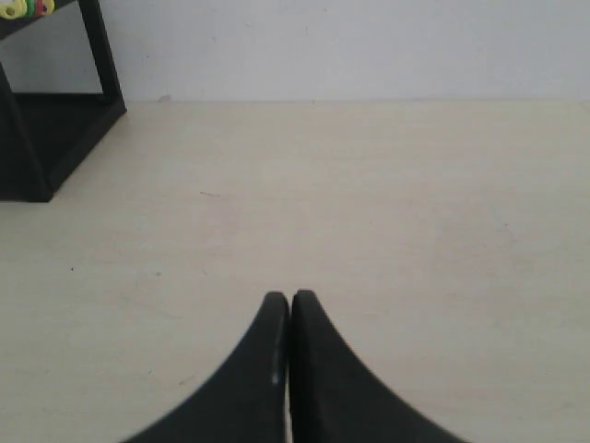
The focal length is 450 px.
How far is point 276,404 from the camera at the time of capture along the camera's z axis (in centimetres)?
6.9

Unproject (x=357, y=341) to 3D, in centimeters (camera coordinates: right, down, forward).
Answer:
(4.5, 9.8, 32.4)

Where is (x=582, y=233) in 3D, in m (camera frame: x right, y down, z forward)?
(0.260, 0.028, 0.414)

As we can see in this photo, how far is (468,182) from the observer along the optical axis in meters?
0.487

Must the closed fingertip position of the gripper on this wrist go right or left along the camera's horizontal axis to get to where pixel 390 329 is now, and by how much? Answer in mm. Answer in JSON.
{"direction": "right", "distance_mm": 71}

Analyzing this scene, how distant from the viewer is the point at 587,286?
0.362 meters

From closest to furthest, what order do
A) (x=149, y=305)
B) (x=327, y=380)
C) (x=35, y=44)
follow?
(x=327, y=380) < (x=149, y=305) < (x=35, y=44)

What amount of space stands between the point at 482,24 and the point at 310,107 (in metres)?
0.248

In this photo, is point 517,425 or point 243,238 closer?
point 517,425

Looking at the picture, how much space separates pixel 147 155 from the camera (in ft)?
1.822

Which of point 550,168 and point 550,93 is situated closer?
point 550,168

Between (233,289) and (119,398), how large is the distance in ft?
0.368

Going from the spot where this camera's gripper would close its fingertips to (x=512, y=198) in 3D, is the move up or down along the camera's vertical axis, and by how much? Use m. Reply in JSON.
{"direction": "up", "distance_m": 0.036}

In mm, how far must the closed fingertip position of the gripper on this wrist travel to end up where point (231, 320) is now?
234

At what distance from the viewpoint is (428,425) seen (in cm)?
6.4

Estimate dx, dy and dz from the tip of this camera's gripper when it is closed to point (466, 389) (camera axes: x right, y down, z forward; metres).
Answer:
(0.111, 0.087, 0.172)

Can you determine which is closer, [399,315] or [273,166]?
[399,315]

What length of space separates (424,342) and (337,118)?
37.2 centimetres

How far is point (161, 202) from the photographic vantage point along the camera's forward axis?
0.472 meters

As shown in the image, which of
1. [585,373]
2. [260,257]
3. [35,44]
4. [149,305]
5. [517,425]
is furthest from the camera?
[35,44]

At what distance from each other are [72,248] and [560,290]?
0.415 metres

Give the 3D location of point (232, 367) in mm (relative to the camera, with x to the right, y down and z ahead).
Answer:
(-11, 29, 80)

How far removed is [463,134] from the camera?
577 millimetres

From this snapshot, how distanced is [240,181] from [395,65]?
0.959 ft

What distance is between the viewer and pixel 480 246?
40.3 cm

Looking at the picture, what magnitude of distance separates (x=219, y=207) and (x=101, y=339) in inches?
6.82

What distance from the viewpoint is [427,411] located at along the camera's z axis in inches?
11.07
